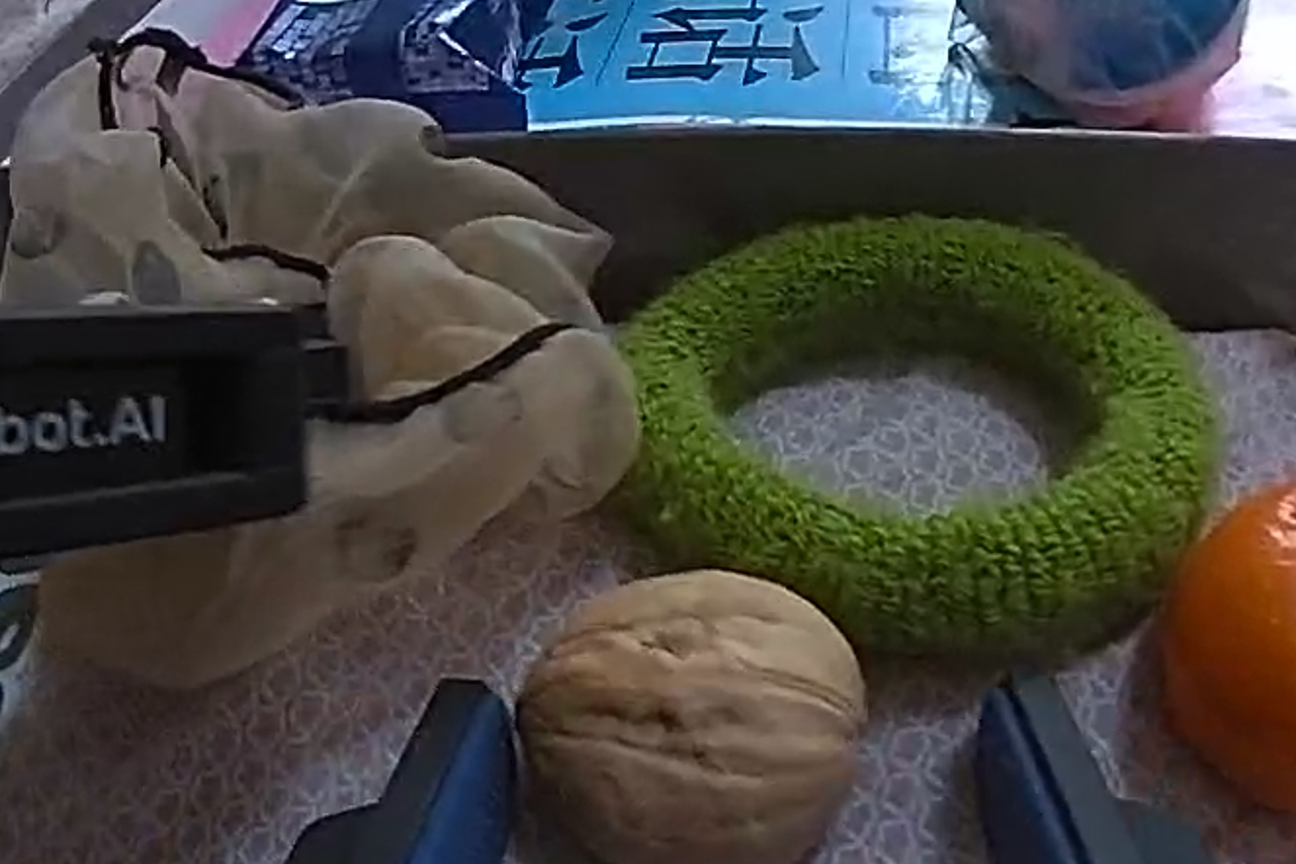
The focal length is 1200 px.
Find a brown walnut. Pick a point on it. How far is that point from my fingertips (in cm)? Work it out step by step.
Where the fingertips would meet: pixel (761, 729), depth ≈ 12.9 cm
Brown walnut: pixel (696, 753), depth ≈ 10.6 cm
Ahead = object depth - fingertip depth = 10.6 - 12.9 = -2.3 cm
Right of the fingertips ≈ -0.6 cm
Down from the fingertips ≈ -0.4 cm
Total distance = sqrt(ahead^2 + right^2 + down^2) = sqrt((-2.3)^2 + (-0.6)^2 + (-0.4)^2) = 2.4 cm
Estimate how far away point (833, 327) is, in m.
0.169
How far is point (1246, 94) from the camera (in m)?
0.222
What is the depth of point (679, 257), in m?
0.180
